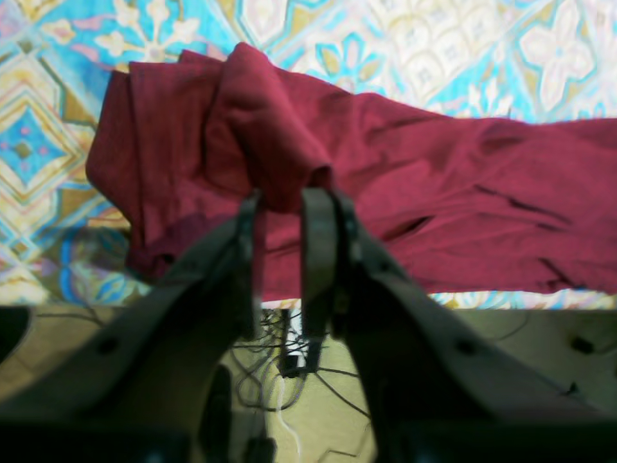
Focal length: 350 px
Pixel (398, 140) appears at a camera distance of 23.1 centimetres.
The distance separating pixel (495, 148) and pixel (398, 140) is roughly 7.7 centimetres.
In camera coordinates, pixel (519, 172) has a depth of 26.3 centimetres.
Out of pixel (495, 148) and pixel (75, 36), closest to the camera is pixel (75, 36).
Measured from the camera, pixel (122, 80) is 19.0 centimetres away.
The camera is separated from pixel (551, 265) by 30.7 centimetres.
